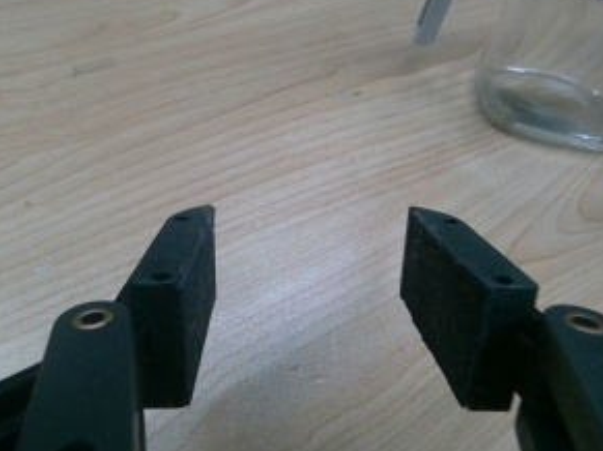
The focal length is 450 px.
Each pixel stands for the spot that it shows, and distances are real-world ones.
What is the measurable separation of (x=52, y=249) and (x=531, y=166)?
0.198 metres

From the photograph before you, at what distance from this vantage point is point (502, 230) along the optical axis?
0.178 metres

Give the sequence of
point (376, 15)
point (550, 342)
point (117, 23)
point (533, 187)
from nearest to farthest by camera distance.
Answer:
point (550, 342) → point (533, 187) → point (117, 23) → point (376, 15)

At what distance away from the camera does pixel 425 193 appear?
18.6cm

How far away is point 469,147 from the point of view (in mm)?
208

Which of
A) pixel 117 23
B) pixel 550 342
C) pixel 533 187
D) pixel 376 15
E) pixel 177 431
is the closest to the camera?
pixel 550 342

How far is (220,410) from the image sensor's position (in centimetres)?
12.1

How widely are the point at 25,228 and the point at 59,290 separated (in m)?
0.031

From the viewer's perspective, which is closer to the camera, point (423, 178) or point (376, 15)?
point (423, 178)

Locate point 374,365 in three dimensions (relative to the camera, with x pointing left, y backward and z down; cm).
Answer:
(-2.1, -13.5, 4.2)

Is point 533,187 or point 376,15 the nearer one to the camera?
point 533,187

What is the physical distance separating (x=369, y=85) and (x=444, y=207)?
0.086 m

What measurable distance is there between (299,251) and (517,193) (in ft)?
0.324

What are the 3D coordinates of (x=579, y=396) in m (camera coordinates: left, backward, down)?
(-0.033, -0.056, 0.020)

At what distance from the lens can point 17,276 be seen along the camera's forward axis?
138mm

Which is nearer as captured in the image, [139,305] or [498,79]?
[139,305]

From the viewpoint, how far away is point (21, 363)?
12.1 centimetres

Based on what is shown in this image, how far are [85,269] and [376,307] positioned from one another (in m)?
0.096

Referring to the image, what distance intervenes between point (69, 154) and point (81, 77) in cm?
5.6

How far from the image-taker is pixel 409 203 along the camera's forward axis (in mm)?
181

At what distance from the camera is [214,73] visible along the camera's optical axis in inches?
8.80

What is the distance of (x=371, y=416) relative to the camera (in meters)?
0.126

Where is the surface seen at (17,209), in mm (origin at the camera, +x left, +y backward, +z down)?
(103, -155, -6)
